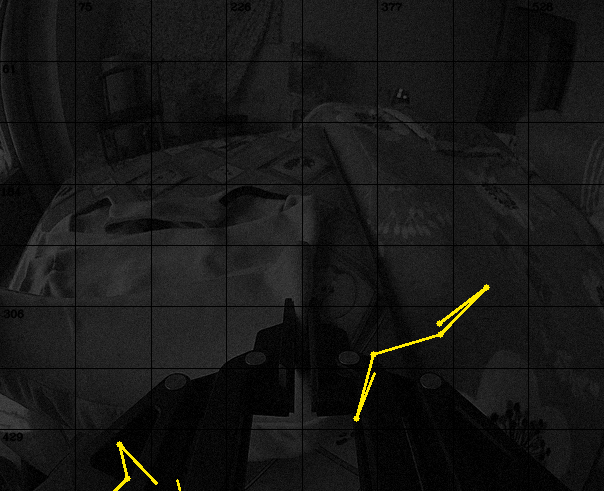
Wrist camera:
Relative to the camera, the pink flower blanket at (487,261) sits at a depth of thirty-two centimetres.
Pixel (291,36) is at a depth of one hundred forty centimetres.
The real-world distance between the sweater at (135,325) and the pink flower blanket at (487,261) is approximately forty-three centimetres.
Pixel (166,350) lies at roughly fifteen centimetres from the camera.
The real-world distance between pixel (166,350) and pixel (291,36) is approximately one hundred ninety-six centimetres.
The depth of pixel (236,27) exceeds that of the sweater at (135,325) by one hundred fourteen centimetres.
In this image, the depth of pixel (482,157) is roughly sixty-six centimetres.
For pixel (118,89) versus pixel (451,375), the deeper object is pixel (118,89).
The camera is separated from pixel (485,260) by thirty-two centimetres.
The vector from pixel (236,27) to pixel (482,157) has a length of one hundred seventy-one centimetres.
